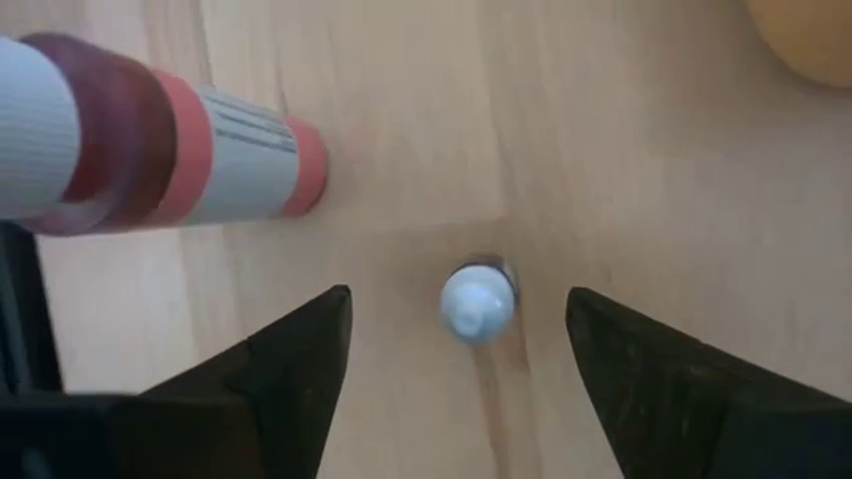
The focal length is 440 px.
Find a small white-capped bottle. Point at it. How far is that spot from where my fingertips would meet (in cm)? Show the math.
Where the fingertips would meet: at (466, 311), depth: about 10.9 cm
Small white-capped bottle: at (475, 300), depth: about 9.8 cm
Forward = object depth - fingertip depth = 9.8 - 10.9 = -1.1 cm
Right of the fingertips: about 0.1 cm
Down from the fingertips: about -0.5 cm
Straight-line distance = sqrt(forward^2 + right^2 + down^2) = sqrt((-1.1)^2 + 0.1^2 + (-0.5)^2) = 1.2 cm
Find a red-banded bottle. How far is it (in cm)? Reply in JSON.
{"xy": [173, 151], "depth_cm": 8.5}
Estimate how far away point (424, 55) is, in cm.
13.6
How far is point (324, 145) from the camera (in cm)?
14.6
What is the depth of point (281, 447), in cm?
6.4
